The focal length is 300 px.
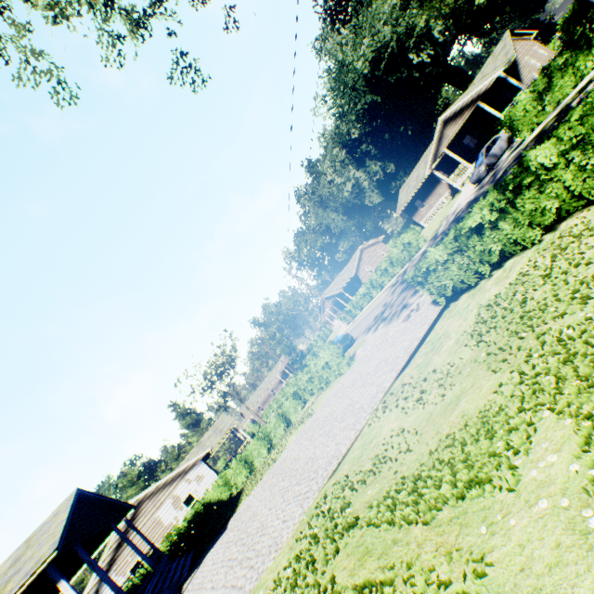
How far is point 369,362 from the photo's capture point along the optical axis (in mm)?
15305

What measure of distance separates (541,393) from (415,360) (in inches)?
235

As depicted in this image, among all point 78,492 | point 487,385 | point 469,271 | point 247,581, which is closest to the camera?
point 487,385

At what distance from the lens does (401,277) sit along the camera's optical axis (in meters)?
29.2

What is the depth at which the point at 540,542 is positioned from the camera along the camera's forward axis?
249 cm

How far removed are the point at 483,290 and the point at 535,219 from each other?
233 cm

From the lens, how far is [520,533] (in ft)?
8.82

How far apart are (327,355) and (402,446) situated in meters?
14.3

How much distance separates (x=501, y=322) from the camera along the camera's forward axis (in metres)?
6.66

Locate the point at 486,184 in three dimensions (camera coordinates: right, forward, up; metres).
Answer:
(14.01, 21.92, 8.32)

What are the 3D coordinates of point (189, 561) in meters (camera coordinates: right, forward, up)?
(-5.16, 14.30, -12.76)

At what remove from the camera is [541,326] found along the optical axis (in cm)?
516

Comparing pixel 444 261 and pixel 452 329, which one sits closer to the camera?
pixel 452 329

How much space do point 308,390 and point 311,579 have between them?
24.0 meters

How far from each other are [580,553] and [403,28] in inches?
2100

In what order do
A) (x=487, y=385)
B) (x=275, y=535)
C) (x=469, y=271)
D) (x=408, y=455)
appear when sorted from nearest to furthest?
(x=487, y=385) → (x=408, y=455) → (x=275, y=535) → (x=469, y=271)

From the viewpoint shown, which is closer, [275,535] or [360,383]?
[275,535]

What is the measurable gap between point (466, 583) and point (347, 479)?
12.9ft

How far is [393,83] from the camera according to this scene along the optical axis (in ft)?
149

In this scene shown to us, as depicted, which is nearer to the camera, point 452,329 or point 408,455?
point 408,455

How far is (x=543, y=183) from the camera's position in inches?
283

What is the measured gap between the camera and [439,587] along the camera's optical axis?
2758 mm

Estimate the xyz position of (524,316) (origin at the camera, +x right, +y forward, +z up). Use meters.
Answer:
(4.52, 5.89, -0.40)
